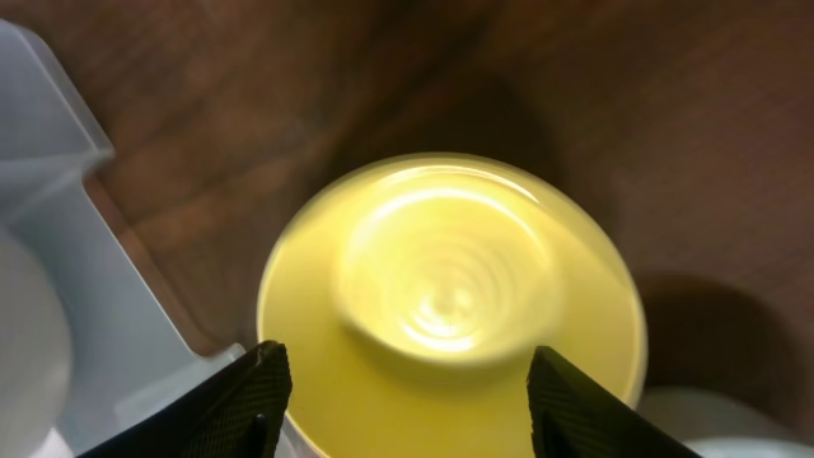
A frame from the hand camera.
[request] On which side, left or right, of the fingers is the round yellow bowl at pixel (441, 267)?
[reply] right
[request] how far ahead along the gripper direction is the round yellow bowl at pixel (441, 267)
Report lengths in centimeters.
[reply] 7.6 centimeters
